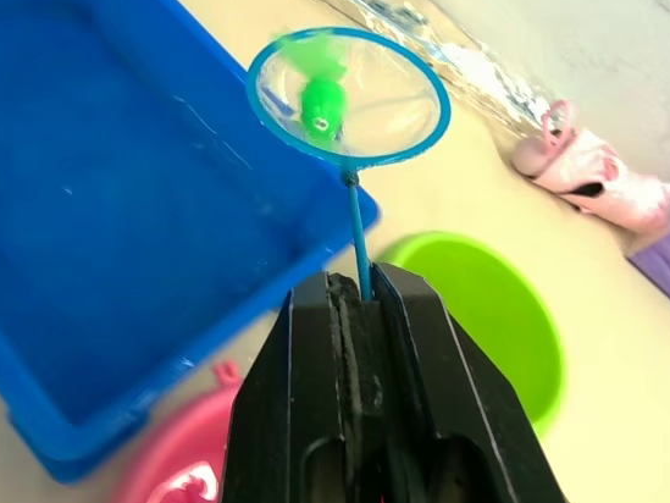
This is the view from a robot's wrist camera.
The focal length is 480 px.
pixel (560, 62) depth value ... 61 cm
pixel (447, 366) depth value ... 6 cm
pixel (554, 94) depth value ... 62 cm
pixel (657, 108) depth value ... 58 cm
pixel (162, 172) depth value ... 29 cm
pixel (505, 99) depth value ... 54 cm
